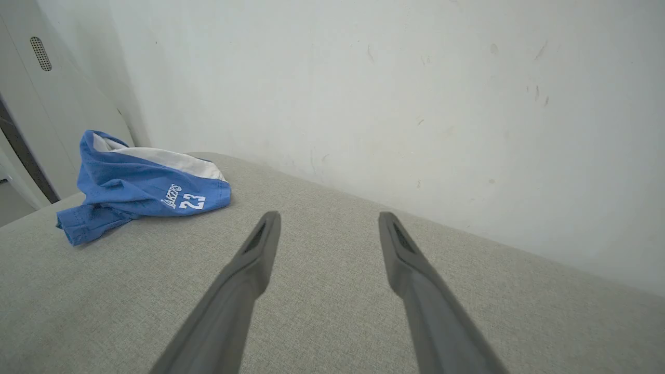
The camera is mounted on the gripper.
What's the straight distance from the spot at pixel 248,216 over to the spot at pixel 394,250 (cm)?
About 32.0 cm
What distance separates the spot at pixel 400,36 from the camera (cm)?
About 43.7 cm
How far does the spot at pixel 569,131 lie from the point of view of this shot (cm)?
About 38.9 cm
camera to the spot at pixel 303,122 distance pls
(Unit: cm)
About 61.2 cm
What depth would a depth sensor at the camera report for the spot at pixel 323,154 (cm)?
About 63.0 cm
